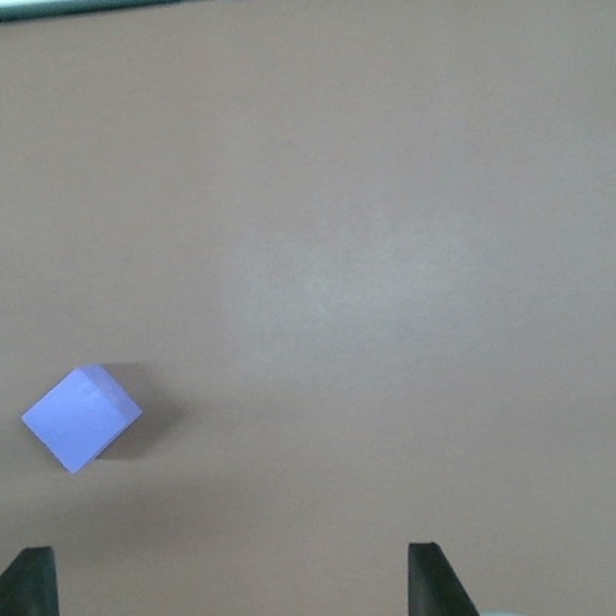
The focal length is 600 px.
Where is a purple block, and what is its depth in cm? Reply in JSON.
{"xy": [87, 409], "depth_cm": 45.4}
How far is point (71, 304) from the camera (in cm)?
51.3
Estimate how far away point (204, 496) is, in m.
0.514
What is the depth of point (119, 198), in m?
0.516
